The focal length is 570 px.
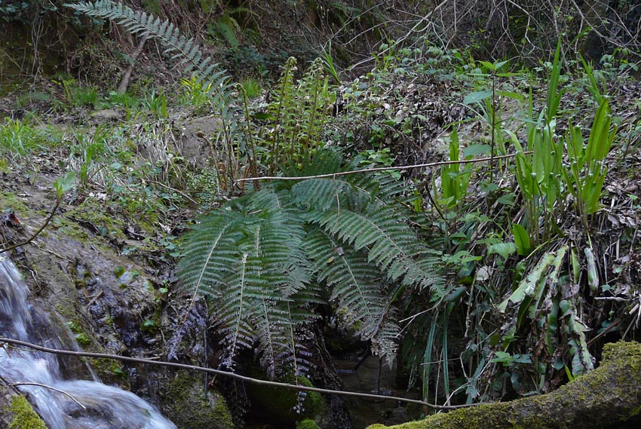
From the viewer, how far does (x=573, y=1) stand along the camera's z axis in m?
4.98

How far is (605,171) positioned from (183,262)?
1901 millimetres

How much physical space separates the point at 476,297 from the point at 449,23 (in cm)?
412

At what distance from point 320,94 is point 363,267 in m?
1.39

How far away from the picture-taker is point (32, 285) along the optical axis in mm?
2600

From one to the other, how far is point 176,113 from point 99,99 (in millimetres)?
1435

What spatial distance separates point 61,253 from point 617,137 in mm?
2959

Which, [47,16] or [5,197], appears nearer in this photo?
[5,197]

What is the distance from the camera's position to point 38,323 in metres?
2.46

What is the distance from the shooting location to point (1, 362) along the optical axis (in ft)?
6.91

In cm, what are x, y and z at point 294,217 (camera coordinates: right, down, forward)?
(-14, 2, 304)

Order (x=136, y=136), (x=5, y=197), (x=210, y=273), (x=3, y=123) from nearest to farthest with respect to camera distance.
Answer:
(x=210, y=273)
(x=5, y=197)
(x=136, y=136)
(x=3, y=123)

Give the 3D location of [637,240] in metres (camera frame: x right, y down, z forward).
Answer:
(1.30, 0.11, 2.35)

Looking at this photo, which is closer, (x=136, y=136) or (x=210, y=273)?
(x=210, y=273)

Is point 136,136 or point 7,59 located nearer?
point 136,136

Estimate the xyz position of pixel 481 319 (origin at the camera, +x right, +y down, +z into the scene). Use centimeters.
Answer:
(72, 47, 256)

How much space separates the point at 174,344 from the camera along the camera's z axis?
2812mm

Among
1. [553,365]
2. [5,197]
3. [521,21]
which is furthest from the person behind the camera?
[521,21]

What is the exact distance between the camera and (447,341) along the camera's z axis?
2.69 metres

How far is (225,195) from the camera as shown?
3.62 meters

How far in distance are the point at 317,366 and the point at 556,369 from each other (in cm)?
120

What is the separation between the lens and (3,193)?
129 inches

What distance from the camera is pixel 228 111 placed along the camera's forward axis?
138 inches
